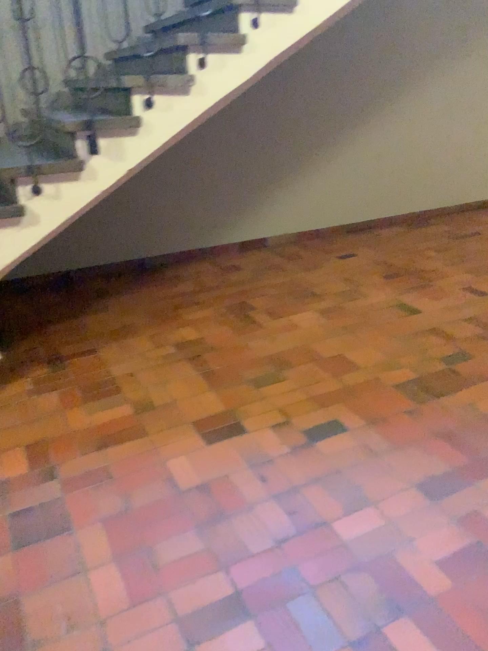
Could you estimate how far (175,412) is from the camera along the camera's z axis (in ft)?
8.57

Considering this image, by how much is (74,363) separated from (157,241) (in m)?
1.86

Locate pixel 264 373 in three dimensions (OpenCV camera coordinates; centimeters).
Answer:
(12, 30, 291)

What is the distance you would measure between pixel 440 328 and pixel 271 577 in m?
2.11

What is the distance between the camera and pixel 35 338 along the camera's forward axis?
341 centimetres

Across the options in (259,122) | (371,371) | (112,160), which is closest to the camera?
(112,160)

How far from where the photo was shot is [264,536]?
188 cm

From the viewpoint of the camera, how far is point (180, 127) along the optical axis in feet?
8.73

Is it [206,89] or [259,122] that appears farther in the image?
[259,122]

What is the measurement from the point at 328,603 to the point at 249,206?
3769mm

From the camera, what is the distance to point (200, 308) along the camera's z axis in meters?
3.77

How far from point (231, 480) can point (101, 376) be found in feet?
3.67

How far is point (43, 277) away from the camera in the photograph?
432 cm

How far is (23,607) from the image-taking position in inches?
64.8

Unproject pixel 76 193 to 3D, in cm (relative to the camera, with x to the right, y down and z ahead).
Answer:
(-78, -58, 252)

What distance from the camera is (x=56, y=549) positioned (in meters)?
1.86

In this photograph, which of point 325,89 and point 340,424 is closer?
point 340,424

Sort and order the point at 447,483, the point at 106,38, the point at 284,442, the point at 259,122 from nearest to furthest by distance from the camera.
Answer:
1. the point at 447,483
2. the point at 284,442
3. the point at 106,38
4. the point at 259,122

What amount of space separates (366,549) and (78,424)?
1.41 m

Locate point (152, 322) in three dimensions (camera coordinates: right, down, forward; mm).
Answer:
(-597, 30, 3561)

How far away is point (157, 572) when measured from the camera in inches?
69.1

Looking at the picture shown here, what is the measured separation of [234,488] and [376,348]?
1.40 meters
